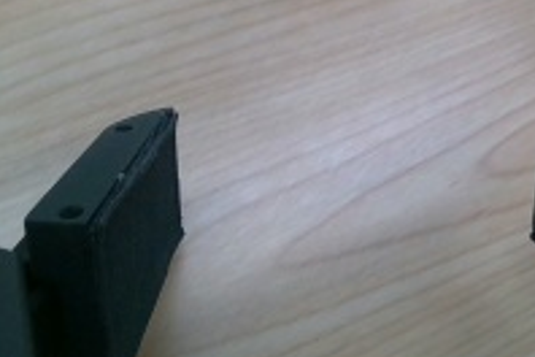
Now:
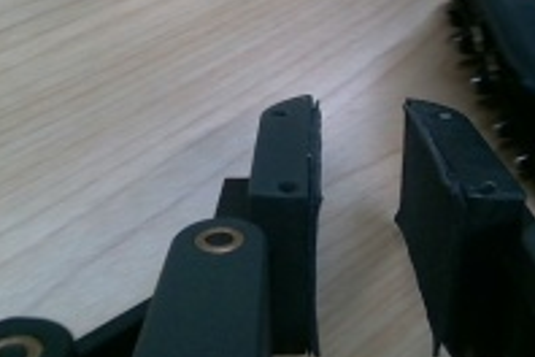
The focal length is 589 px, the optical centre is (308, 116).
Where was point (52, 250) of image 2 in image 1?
[347, 173]
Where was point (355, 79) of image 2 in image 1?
out of view
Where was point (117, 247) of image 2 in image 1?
[396, 180]
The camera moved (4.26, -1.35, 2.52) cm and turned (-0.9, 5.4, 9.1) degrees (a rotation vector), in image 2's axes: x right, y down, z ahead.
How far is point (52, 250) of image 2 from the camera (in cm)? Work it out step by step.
In image 1: (347, 173)
Lens distortion: small
Corrected for the turn = (347, 173) rotated by (0.9, -5.4, -9.1) degrees = (299, 161)
Disparity in x = 299 - 52 = 247 px
Pixels from centre = 299 - 308 = -9 px
Depth = (focal length * move right - pixels from centre * move ahead) / disparity = (589 * 4.26 - (-9) * 2.52) / 247 = (2509.14 - (-22.68)) / 247 = 2531.82 / 247 = 10.3 cm
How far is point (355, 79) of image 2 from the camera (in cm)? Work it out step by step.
In image 1: out of view, so can't triangulate
Depth by eye ~ 13.2 cm
